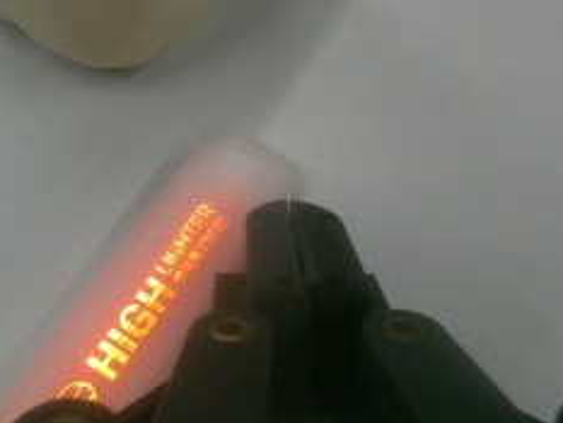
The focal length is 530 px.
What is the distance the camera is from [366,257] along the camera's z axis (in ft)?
0.398

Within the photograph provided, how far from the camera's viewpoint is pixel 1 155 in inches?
4.57

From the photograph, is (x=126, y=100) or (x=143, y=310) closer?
(x=143, y=310)

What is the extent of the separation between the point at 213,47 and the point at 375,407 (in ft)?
0.336

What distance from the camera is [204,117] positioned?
129 millimetres

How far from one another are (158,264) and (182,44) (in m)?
0.069

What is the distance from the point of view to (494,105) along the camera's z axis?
14.6cm

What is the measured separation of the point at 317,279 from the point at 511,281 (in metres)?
0.066

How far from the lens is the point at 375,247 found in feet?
0.403

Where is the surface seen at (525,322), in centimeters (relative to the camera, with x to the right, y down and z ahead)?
(5.4, 2.5, 12.2)

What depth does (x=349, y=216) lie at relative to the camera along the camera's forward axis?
12.5cm

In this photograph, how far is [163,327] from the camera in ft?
0.292

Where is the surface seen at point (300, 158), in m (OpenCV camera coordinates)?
(0.004, -0.013, 0.129)

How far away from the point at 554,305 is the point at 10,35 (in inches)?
5.82

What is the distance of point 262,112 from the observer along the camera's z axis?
133mm

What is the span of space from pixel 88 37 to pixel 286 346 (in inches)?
3.16

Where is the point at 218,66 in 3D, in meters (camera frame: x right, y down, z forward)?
(-0.017, -0.038, 0.136)

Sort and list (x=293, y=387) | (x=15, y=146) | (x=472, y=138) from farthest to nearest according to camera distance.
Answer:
1. (x=472, y=138)
2. (x=15, y=146)
3. (x=293, y=387)

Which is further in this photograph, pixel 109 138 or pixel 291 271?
pixel 109 138

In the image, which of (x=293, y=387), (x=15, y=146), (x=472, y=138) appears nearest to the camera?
(x=293, y=387)

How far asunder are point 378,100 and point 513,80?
0.041 m

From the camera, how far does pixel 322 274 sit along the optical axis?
3.17 inches

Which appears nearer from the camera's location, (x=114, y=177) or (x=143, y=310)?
(x=143, y=310)
